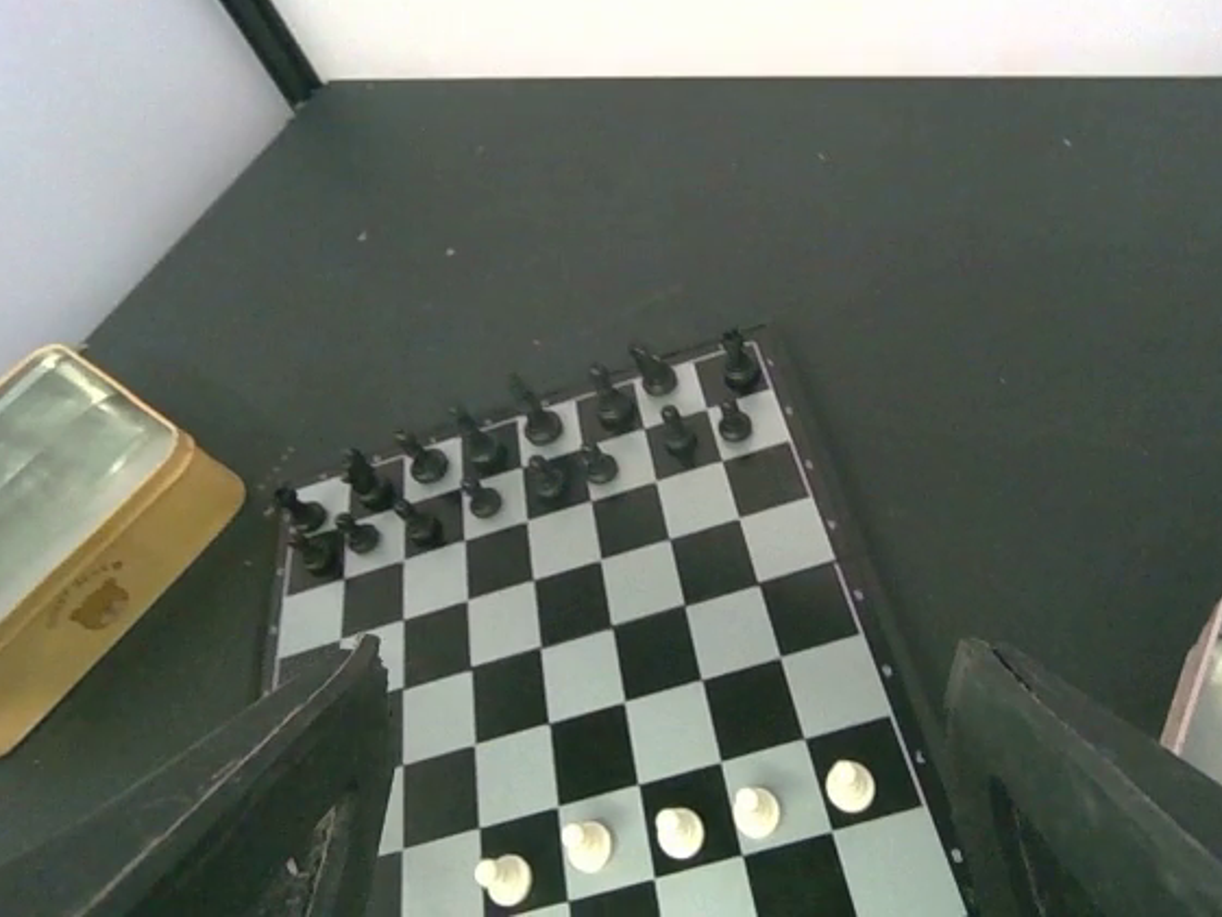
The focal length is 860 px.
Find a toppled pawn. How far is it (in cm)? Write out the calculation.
Location: (506, 874)
Endpoints: (475, 879), (532, 879)
Apparent span = 532 - 475 = 57 px
Real span ~ 2.0 cm
Depth = focal length * real span / apparent span = 860 * 2.0 / 57 = 30.2 cm
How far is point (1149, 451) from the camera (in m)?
0.352
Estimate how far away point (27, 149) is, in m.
0.649
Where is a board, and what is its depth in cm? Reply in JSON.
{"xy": [656, 639], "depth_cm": 34.4}
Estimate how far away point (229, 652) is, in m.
0.417
